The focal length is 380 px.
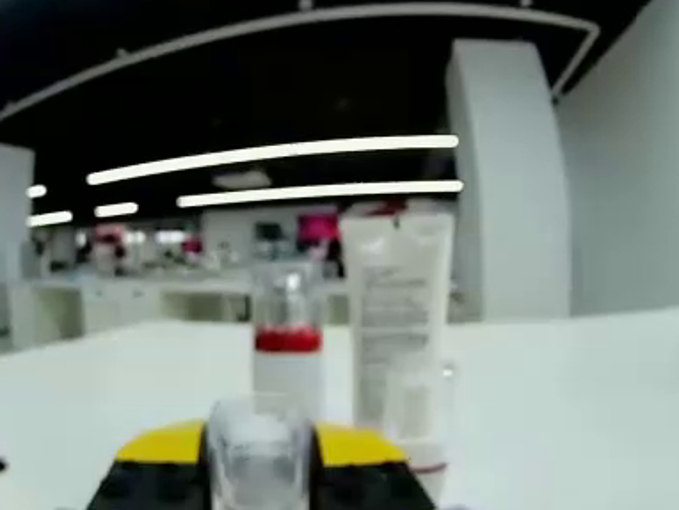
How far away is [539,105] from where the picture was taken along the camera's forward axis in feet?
7.946

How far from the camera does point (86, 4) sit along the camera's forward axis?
1.846 m

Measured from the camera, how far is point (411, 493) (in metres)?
0.074

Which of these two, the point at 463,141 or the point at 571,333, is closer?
the point at 571,333

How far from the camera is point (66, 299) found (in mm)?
2813

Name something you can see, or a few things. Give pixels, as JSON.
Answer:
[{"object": "white table", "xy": [623, 457]}]

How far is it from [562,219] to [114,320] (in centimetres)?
344.8

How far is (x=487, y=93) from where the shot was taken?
248.6 cm

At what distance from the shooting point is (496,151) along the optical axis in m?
2.484

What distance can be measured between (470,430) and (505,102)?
2.736 metres

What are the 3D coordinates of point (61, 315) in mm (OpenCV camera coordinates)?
(-2547, 573, 2783)

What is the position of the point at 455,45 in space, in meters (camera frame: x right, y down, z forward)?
(0.979, -1.598, 2.526)

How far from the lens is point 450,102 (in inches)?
121.69

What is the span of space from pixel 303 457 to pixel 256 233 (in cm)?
551.6

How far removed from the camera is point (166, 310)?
2.572 m

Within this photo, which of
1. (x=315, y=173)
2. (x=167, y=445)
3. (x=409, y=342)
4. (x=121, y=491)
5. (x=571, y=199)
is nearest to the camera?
(x=121, y=491)

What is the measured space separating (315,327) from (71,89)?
4157 millimetres

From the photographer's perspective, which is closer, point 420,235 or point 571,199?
point 420,235
